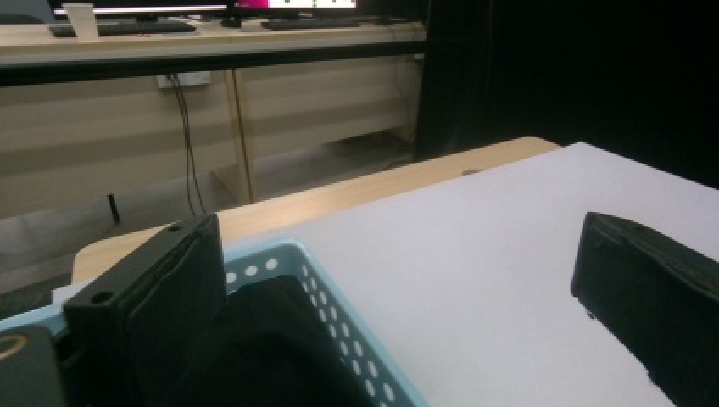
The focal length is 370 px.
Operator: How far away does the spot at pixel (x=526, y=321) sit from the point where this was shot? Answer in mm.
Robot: 318 mm.
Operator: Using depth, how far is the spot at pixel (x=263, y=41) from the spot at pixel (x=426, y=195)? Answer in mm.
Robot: 1077 mm.
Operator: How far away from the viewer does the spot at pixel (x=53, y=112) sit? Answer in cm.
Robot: 111.1 cm.
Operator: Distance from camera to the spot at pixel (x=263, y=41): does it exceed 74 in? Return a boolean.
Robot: False
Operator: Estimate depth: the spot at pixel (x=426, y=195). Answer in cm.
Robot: 50.0 cm.
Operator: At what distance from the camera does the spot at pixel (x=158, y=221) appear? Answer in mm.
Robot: 1590 mm.
